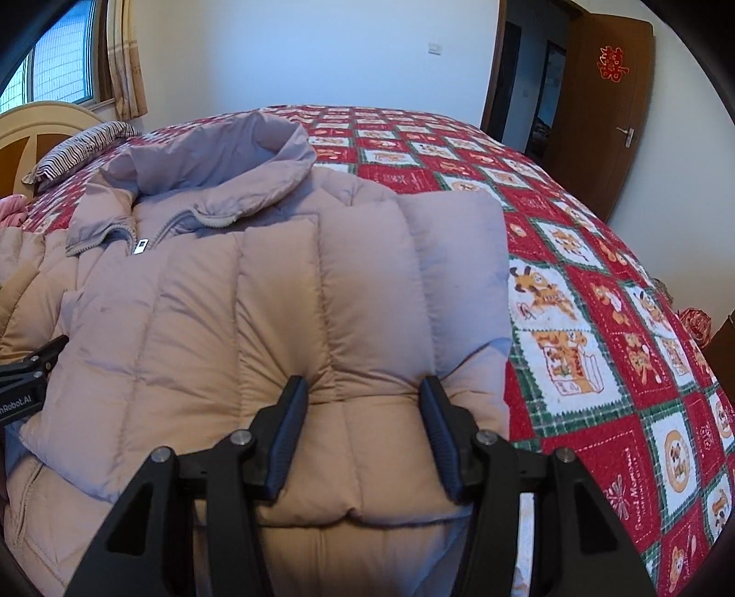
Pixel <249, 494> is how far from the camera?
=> 0.060 metres
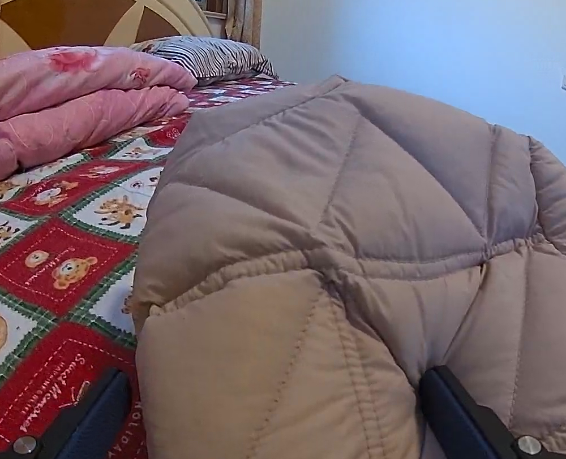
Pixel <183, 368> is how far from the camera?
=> 0.082 metres
